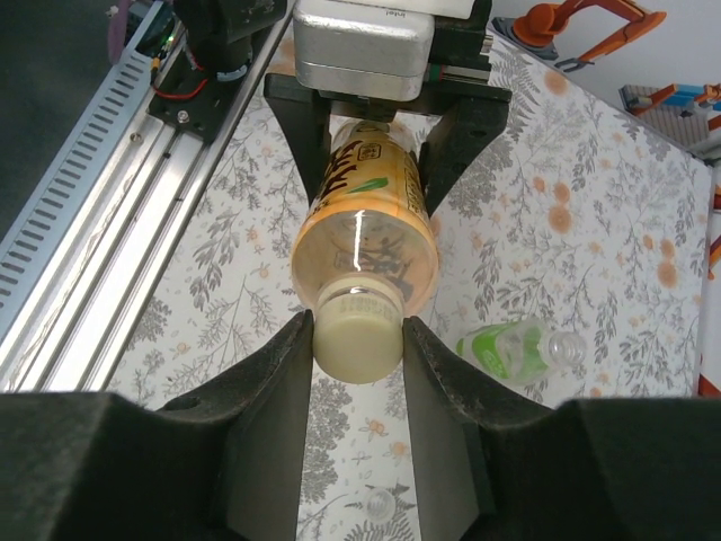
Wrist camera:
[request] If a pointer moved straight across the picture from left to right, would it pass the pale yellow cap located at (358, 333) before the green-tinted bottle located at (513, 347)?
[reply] Yes
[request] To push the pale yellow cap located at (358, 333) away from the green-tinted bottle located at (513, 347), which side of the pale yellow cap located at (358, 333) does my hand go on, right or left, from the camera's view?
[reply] Right
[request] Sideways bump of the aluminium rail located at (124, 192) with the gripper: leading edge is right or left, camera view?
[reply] Left
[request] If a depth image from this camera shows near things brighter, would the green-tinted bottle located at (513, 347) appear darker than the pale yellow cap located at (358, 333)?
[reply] Yes
